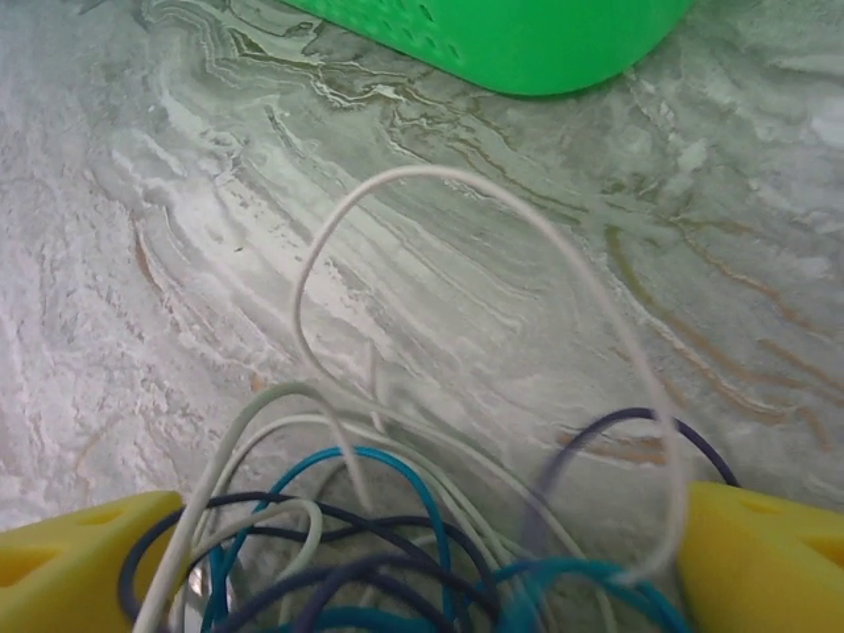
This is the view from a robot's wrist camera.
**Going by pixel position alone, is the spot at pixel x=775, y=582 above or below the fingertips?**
below

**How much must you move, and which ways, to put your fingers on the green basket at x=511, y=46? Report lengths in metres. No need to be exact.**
right 0.02 m, up 0.08 m and forward 0.07 m

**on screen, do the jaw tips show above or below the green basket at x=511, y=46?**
below

